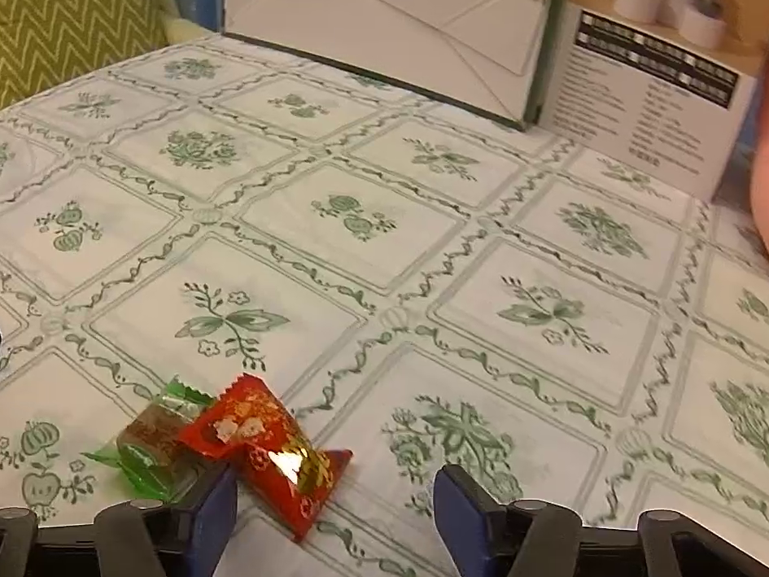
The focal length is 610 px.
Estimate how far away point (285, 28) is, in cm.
44.0
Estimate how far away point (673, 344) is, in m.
0.238
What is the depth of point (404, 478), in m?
0.186
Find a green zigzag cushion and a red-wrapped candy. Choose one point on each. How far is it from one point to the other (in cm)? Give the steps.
Green zigzag cushion: pixel (48, 24), depth: about 90.5 cm
Red-wrapped candy: pixel (246, 424), depth: about 17.4 cm
Offset in the image plane: about 75.4 cm
Depth offset = 90.5 - 17.4 = 73.1 cm
Total distance = sqrt(offset in the image plane^2 + depth offset^2) = sqrt(75.4^2 + 73.1^2) = 105.0 cm
